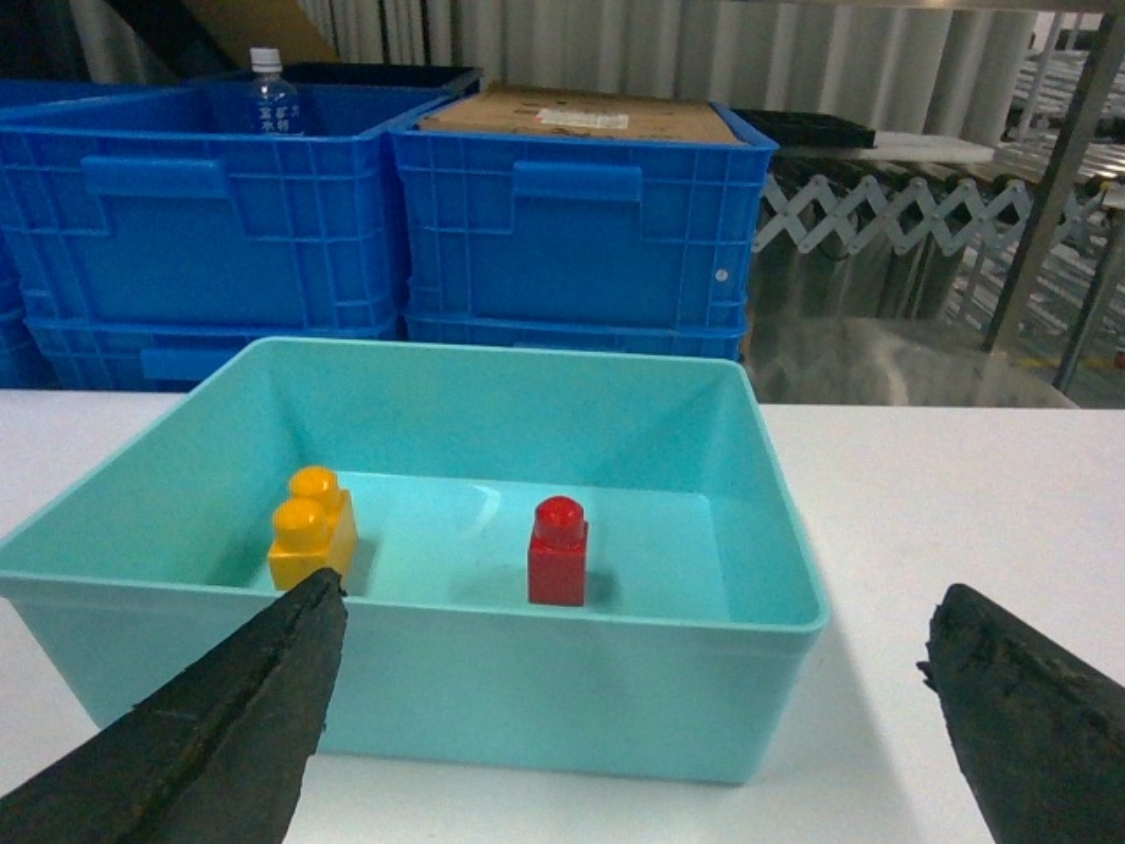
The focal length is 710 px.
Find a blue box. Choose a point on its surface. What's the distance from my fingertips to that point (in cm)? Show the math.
Where the fingertips would meet: at (641, 598), depth ≈ 10.1 cm
Blue box: at (529, 676), depth ≈ 26.0 cm
Forward = object depth - fingertip depth = 26.0 - 10.1 = 15.9 cm
Right of the fingertips ≈ -2.7 cm
Down from the fingertips ≈ 6.5 cm
Distance = √(forward² + right² + down²) = √(15.9² + (-2.7)² + 6.5²) = 17.4 cm
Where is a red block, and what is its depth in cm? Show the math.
Position in the image: (558, 554)
Opposite edges: (528, 551), (586, 551)
Span in pixels = 586 - 528 = 58 px
Real span ≈ 3.0 cm
Depth = focal length · real span / span in pixels = 710 · 3.0 / 58 = 36.7 cm
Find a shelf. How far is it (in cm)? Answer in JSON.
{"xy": [1055, 196], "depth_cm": 98.7}
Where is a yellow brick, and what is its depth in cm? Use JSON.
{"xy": [313, 533], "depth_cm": 35.6}
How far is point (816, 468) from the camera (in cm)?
52.2
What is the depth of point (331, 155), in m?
0.53
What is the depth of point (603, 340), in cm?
63.3
